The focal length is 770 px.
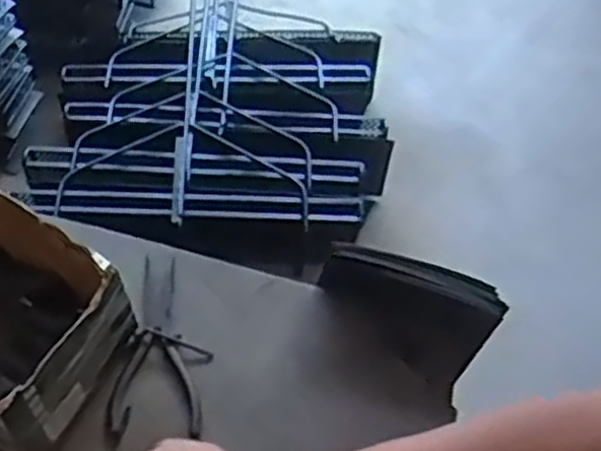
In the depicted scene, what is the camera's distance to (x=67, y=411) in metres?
0.631

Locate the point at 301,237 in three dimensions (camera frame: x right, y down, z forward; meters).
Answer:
(-0.003, 0.019, 1.347)

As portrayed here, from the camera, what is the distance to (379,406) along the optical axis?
70.9cm

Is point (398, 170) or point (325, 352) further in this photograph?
point (398, 170)

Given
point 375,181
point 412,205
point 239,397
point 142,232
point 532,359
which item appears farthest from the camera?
point 532,359

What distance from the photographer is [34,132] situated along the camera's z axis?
1.586 meters

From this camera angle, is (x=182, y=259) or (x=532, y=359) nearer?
(x=182, y=259)

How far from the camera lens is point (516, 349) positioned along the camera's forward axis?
6.052ft

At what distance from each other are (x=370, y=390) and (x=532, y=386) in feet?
4.101

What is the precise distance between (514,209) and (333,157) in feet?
1.477

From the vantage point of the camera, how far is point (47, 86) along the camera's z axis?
1576mm

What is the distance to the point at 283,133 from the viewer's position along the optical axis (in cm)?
145.5

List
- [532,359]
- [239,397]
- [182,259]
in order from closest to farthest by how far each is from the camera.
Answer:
[239,397], [182,259], [532,359]

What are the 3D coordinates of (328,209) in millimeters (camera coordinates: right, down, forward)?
(42, -27, 1339)

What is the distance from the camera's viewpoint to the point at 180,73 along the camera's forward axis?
155.3 cm

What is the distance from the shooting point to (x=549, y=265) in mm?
1743

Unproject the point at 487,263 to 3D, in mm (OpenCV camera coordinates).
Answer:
(384, 79, 1759)

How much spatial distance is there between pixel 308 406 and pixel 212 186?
72.2 cm

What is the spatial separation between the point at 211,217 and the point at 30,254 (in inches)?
25.42

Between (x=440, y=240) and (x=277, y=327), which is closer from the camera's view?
(x=277, y=327)

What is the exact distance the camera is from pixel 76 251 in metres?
0.635

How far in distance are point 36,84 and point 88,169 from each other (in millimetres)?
335

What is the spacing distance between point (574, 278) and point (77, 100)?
1.107 meters
